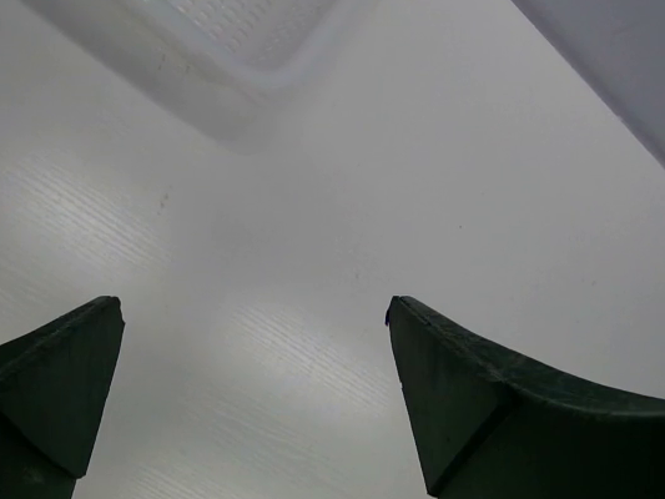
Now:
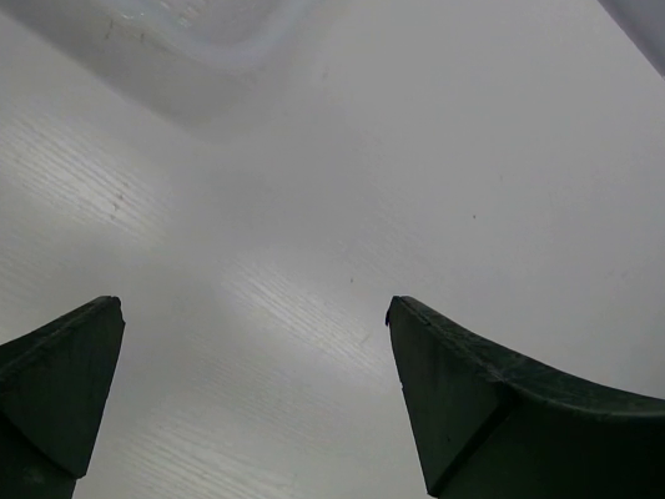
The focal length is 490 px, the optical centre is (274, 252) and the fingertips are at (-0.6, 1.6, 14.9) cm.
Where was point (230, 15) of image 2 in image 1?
[264, 46]
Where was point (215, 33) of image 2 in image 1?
[251, 60]
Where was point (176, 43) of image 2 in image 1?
[222, 65]
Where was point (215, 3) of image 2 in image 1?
[253, 36]
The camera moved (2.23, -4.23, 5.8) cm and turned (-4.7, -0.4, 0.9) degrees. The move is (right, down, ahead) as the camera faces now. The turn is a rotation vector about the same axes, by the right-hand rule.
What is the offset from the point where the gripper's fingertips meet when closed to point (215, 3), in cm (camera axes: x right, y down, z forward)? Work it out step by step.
Same point in image 1: (253, 36)
Lens distortion: small
With the camera's turn undone = (253, 36) rotated by (4.7, 0.4, -0.9) degrees = (252, -13)
Disparity in x = 252 - 215 = 37 px
Pixels from centre = 252 - 274 = -22 px
Depth = (focal length × move right - pixels from centre × move ahead) / disparity = (490 × 2.23 - (-22) × 5.8) / 37 = (1092.7 - (-127.6)) / 37 = 1220.3 / 37 = 33.0 cm
Right of the camera ≈ -4.0 cm
Down from the camera ≈ -17.0 cm
From the fingertips = (right, down, depth) - fingertips = (-4.0, -17.0, 33.0) - (-0.6, 1.6, 14.9) = (-3.4, -18.6, 18.1) cm
Between the fingers? no
